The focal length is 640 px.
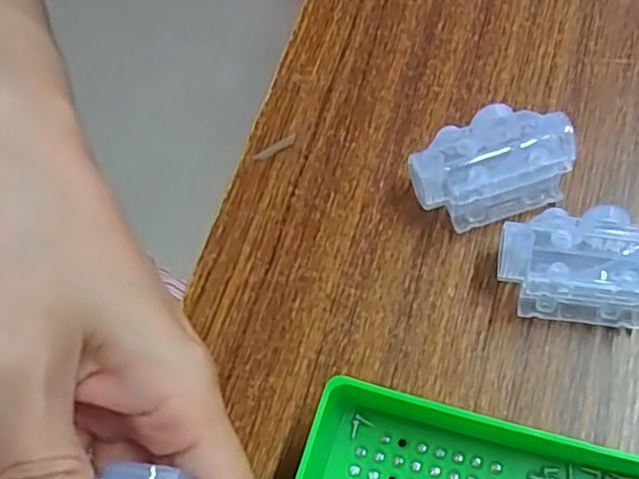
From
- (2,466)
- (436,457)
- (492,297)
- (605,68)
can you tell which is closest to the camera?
(2,466)

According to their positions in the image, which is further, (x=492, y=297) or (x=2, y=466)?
(x=492, y=297)

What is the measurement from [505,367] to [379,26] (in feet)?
0.600

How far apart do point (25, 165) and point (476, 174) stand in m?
0.153

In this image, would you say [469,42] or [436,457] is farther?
[469,42]

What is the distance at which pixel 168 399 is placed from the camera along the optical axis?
183 millimetres

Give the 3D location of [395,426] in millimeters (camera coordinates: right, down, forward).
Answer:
(28, 70, 235)

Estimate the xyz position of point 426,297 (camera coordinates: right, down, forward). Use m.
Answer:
(0.046, 0.025, 0.267)

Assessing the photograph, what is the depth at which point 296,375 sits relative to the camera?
26.3cm

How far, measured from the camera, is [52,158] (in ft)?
0.648

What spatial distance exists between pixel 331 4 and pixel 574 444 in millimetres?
247

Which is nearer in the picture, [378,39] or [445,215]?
[445,215]

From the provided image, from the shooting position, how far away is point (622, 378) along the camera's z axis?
238 mm

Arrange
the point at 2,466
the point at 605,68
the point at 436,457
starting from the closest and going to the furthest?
the point at 2,466, the point at 436,457, the point at 605,68

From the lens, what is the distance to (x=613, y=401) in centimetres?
23.5

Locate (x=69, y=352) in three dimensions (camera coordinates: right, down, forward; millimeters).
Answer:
(-62, 30, 180)

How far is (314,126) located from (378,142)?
0.101 feet

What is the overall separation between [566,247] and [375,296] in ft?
0.269

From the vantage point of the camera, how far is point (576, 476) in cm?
21.5

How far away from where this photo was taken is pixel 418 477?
0.742ft

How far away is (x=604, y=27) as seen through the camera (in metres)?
0.310

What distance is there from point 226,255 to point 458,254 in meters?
0.100

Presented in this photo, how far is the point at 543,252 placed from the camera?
0.241m
